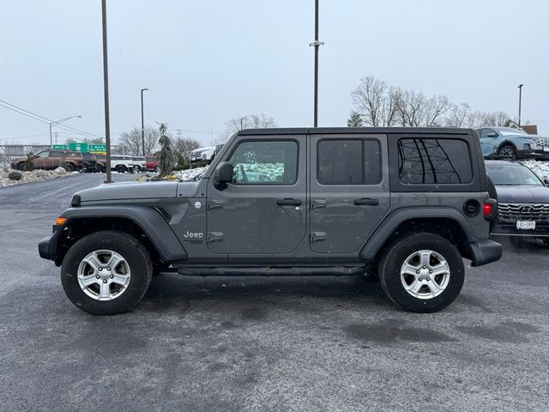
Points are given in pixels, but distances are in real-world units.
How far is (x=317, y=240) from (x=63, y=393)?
106 inches

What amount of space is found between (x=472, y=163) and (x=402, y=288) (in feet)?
5.02

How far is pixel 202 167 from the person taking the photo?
27141 millimetres

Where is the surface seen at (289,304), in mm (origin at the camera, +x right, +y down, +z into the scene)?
(169, 1106, 5258)

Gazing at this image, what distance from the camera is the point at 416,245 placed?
4828 mm

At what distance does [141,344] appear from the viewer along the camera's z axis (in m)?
4.07

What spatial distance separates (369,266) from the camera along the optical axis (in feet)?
16.8

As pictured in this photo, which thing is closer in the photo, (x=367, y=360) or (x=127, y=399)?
(x=127, y=399)

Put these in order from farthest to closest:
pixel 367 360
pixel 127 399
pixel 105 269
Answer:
pixel 105 269 → pixel 367 360 → pixel 127 399

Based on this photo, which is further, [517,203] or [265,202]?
[517,203]

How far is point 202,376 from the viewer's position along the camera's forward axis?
3469 mm

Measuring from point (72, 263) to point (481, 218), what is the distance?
425 cm

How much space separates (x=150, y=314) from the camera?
16.0 ft

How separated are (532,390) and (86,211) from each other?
4.17 metres

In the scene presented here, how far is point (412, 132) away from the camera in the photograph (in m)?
5.00

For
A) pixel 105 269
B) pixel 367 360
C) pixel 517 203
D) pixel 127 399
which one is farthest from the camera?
pixel 517 203

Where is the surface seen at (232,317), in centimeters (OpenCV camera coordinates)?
(-43, 115, 481)

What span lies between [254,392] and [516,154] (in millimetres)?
16691

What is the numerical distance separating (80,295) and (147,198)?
3.88ft

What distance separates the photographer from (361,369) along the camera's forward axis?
358 cm

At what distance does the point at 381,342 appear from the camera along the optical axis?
4.14 metres

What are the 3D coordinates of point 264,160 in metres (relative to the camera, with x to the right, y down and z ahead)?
(-0.10, -0.48, 4.92)

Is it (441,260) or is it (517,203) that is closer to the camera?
(441,260)
